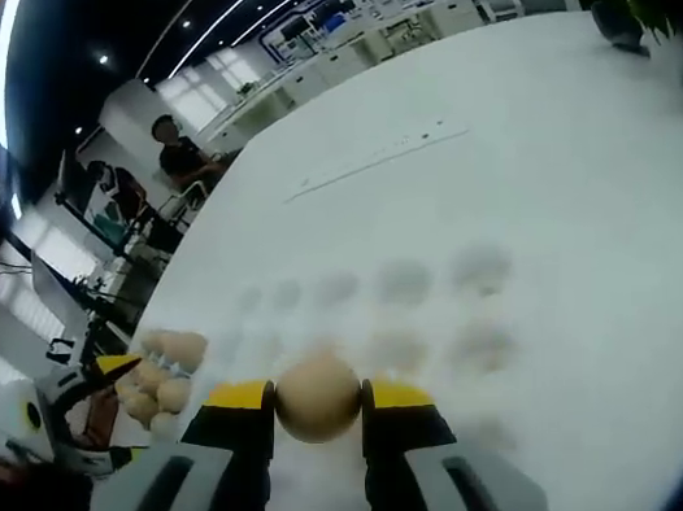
point (298, 154) z-depth - 21 inches
Distance (point (298, 154), point (361, 359)) - 19 inches
proximity winner point (497, 218) vs point (314, 388) - point (314, 388)
point (314, 388) to point (497, 218) straight line - 7 inches
point (331, 82) camera distance - 87 inches
point (361, 359) observed depth - 6 inches
